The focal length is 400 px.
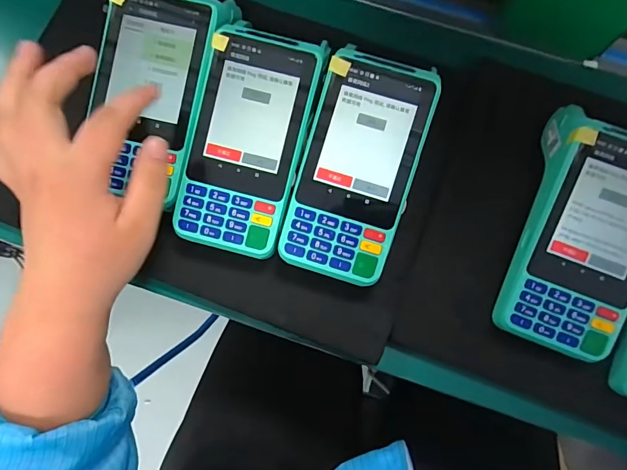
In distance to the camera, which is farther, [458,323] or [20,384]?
[458,323]

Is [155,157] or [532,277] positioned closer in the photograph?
[155,157]

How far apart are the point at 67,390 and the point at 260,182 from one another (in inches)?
6.71

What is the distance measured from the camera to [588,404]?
11.01 inches

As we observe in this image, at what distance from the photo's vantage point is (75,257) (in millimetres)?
216

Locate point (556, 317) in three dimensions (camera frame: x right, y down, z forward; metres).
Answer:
(0.160, 0.055, 0.264)

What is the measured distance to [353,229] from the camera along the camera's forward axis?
26.5 centimetres

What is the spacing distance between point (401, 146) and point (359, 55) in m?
0.07

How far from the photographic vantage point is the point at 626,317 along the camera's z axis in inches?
10.32

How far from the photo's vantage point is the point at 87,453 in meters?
0.23

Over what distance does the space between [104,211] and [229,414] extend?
1.009ft

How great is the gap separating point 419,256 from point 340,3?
0.24m

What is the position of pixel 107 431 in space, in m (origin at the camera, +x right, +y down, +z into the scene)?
(-0.125, 0.119, 0.241)

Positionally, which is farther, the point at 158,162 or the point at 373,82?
the point at 373,82

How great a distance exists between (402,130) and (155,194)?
0.522ft

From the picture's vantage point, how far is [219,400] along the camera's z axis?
0.45m

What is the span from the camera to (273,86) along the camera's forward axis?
267 millimetres

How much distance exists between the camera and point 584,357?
0.866ft

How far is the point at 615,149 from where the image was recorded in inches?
10.08

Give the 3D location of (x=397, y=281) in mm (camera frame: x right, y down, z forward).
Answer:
(62, 34, 292)

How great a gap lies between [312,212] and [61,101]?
0.514ft
